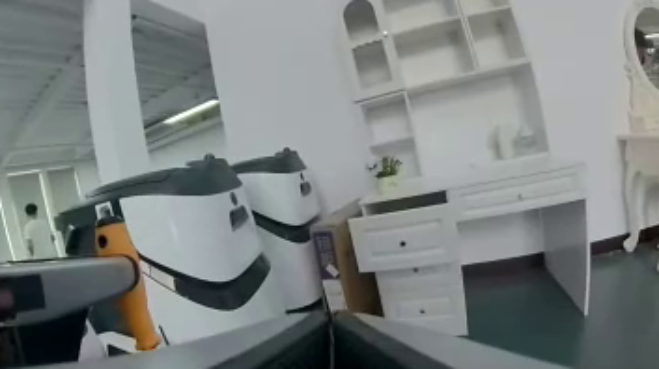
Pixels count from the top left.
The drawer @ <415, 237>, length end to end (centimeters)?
37 cm

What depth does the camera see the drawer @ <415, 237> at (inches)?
38 in

